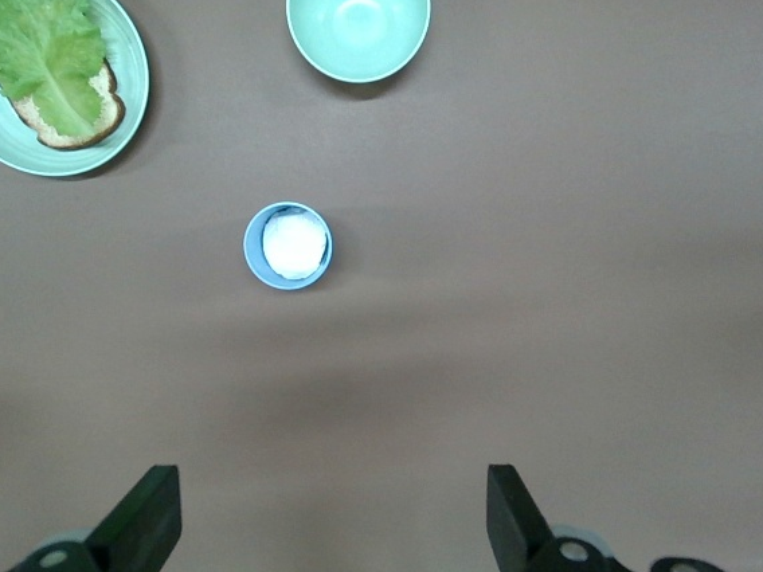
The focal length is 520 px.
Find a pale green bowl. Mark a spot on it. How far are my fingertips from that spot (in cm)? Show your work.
Where the fingertips would meet: pixel (335, 476), depth ~ 16.4 cm
Pale green bowl: pixel (356, 4), depth ~ 52.5 cm
Forward = object depth - fingertip depth = 52.5 - 16.4 = 36.1 cm
Right of the fingertips ~ -0.1 cm
Down from the fingertips ~ -34.2 cm
Total distance = sqrt(forward**2 + right**2 + down**2) = sqrt(36.1**2 + (-0.1)**2 + (-34.2)**2) = 49.7 cm
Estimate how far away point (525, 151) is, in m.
0.564
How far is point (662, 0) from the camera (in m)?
0.544
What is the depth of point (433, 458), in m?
0.618
